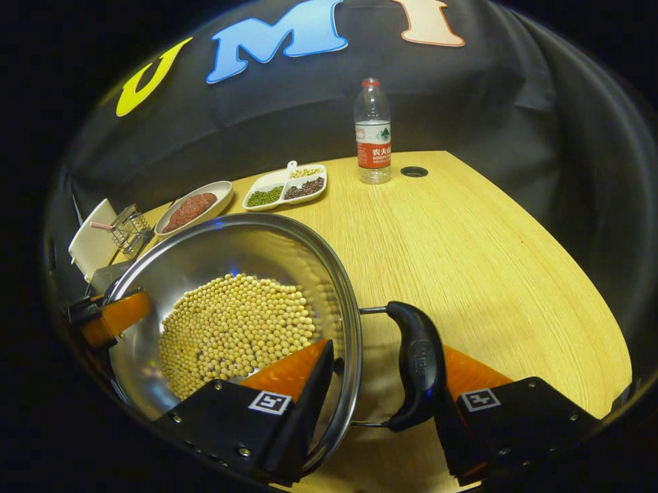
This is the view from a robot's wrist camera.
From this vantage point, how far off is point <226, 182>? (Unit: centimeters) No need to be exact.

47 cm

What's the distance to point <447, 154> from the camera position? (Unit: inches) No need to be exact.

18 in

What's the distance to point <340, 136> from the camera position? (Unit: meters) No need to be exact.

0.46 m

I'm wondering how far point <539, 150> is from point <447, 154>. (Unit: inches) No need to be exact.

11 in

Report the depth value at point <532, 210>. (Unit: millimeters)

423 mm

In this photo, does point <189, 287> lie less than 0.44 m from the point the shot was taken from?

yes

